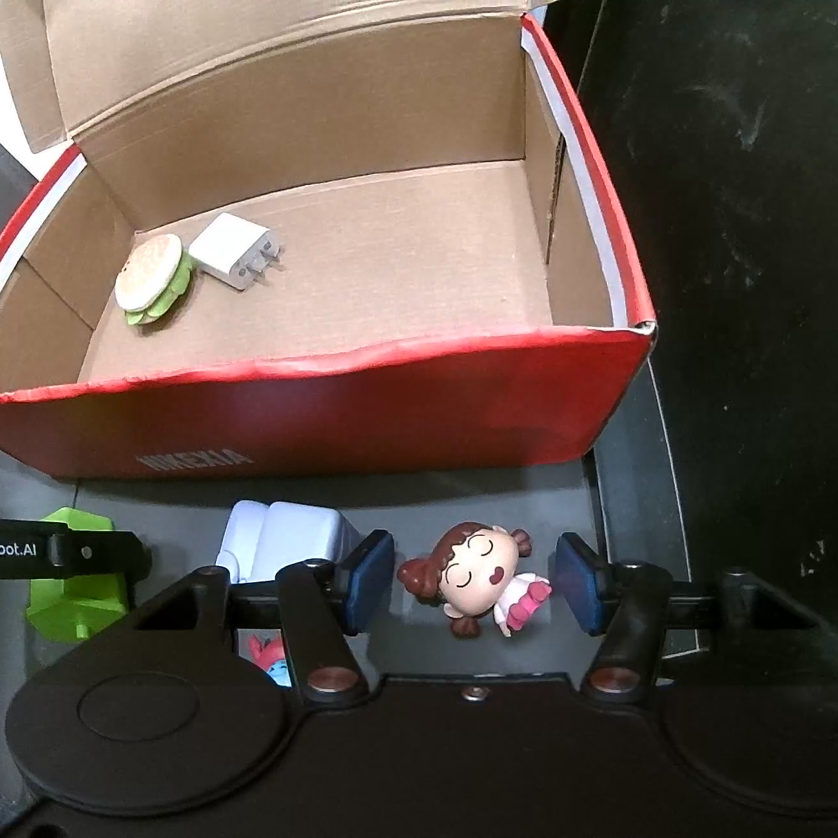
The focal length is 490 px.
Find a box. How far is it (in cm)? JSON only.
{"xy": [452, 307], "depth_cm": 22.8}
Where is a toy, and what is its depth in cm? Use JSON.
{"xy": [155, 274], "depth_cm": 20.9}
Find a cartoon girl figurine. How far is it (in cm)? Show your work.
Pixel: (467, 574)
Edges: (446, 533), (517, 630)
Span in pixels = sqrt((517 - 446)^2 + (630 - 533)^2) = 120 px
Actual span: about 4.1 cm
Depth = focal length * actual span / span in pixels = 490 * 4.1 / 120 = 16.7 cm
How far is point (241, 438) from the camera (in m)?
0.141
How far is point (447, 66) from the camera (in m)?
0.202
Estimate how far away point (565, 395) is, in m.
0.128
